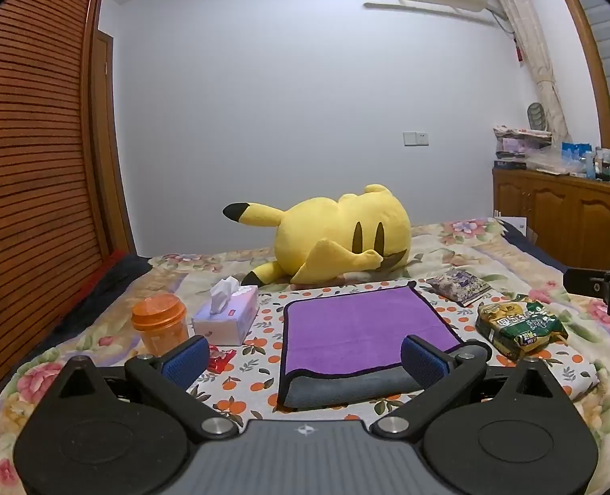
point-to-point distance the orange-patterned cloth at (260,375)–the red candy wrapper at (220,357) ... 3.3 inches
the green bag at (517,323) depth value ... 14.9 inches
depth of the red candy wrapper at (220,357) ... 17.8 inches
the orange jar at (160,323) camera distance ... 13.7 inches
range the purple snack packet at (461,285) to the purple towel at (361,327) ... 9.8 inches
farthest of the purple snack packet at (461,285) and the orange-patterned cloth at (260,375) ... the purple snack packet
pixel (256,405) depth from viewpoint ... 13.8 inches
